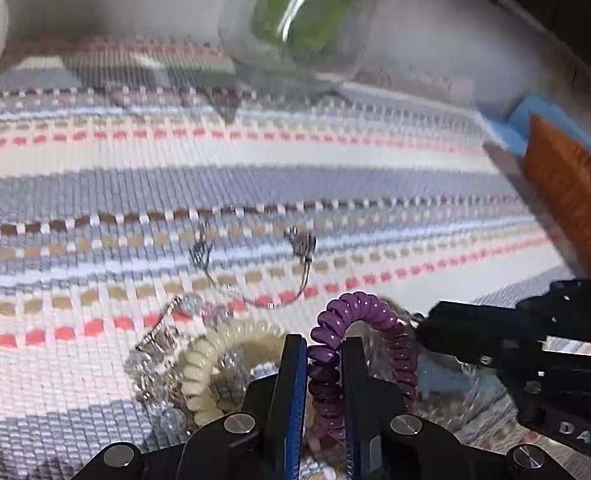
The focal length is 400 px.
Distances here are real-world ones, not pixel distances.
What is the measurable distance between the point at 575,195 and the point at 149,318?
40.7 centimetres

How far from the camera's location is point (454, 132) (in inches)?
16.43

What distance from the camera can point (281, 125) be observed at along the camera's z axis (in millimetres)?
289

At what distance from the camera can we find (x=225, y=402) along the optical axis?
14.0cm

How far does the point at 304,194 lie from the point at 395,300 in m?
0.085

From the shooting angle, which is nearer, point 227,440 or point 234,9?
point 227,440

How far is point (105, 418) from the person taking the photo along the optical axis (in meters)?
0.121

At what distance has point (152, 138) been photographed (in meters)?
0.227

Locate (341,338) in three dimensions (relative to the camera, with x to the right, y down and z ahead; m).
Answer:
(0.015, 0.032, 0.126)

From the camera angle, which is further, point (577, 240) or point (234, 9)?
point (577, 240)

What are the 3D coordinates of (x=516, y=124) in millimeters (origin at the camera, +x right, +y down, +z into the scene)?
(371, -199, 575)

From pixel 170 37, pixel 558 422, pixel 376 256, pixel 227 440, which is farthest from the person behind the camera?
pixel 170 37

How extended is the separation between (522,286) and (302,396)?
245 mm

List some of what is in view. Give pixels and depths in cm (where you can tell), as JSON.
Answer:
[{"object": "purple spiral bracelet", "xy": [365, 317]}, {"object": "thin silver wire bangle", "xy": [259, 253]}, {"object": "orange woven basket", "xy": [586, 202], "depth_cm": 32.4}, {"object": "clear bead bracelet", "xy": [156, 368]}, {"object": "striped woven mat", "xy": [79, 189], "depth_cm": 18.2}, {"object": "cream spiral bracelet", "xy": [214, 355]}]

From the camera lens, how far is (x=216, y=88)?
291mm

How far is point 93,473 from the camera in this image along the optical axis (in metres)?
0.063

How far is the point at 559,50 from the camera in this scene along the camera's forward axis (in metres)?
0.381

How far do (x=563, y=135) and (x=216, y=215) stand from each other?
19.07 inches
